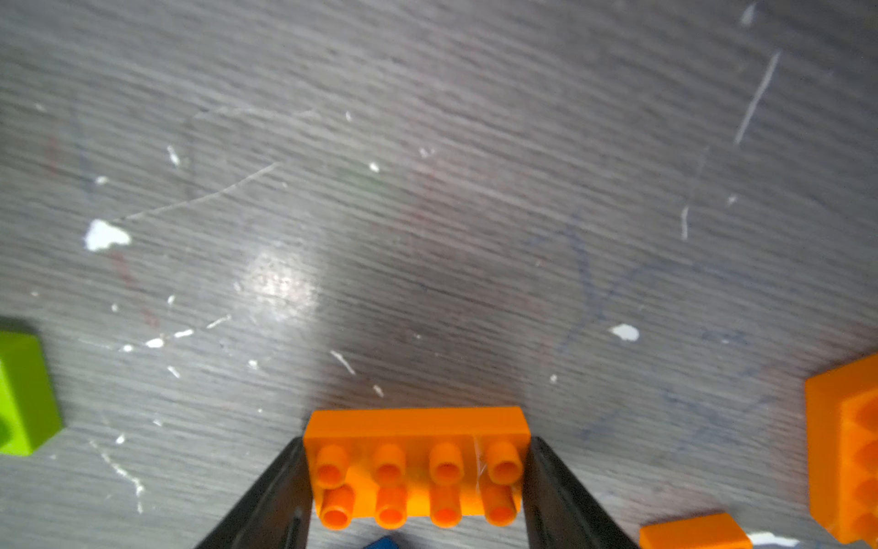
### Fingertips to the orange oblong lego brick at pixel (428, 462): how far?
about 0.9 cm

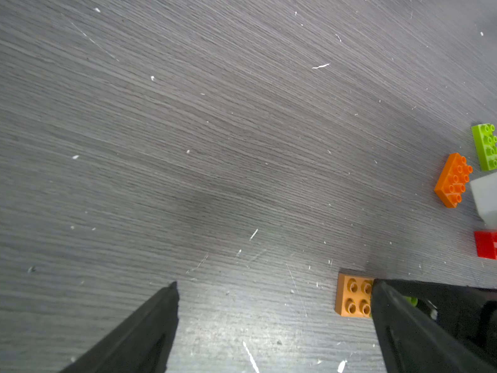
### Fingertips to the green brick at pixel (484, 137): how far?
about 39.2 cm

